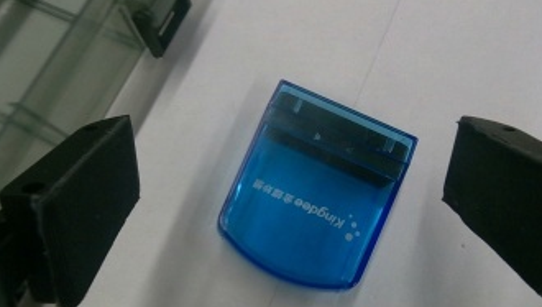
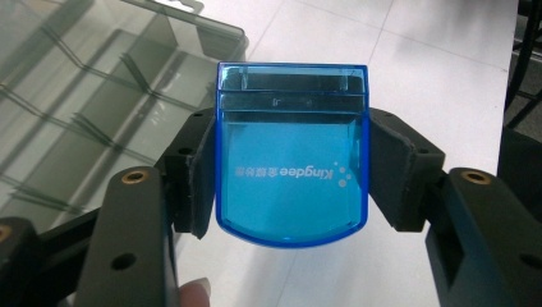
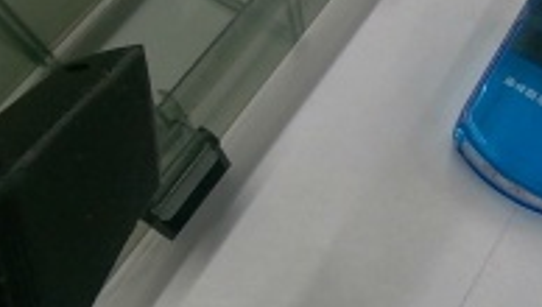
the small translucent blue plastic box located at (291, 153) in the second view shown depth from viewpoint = 9.4 centimeters
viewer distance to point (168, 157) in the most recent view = 15.2 centimeters
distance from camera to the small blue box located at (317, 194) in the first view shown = 11.2 centimeters
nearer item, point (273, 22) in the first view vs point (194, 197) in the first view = Point (194, 197) in the first view
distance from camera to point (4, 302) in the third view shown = 7.1 centimeters
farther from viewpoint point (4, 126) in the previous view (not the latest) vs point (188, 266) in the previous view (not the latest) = Point (4, 126) in the previous view (not the latest)
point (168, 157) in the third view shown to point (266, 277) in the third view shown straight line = 4.4 centimeters
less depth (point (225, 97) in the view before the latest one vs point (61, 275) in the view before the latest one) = Point (61, 275) in the view before the latest one
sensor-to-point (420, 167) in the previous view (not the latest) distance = 7.7 centimeters
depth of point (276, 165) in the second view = 9.3 centimeters
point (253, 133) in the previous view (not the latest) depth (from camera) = 9.5 centimeters
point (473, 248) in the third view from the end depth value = 13.0 centimeters
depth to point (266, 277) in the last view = 17.0 centimeters
